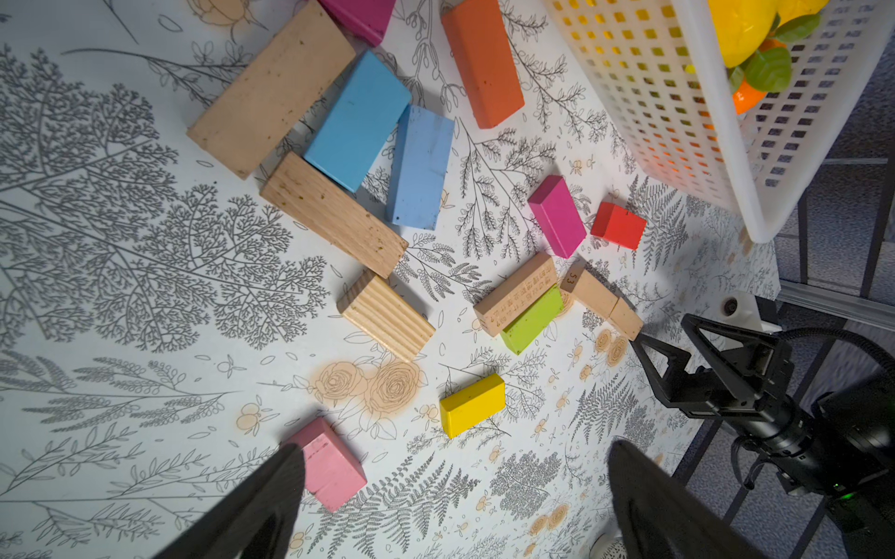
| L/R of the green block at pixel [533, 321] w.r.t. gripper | right |
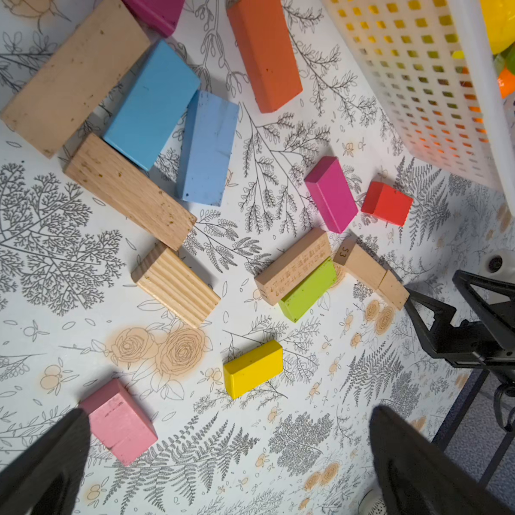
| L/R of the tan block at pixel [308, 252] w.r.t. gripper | right |
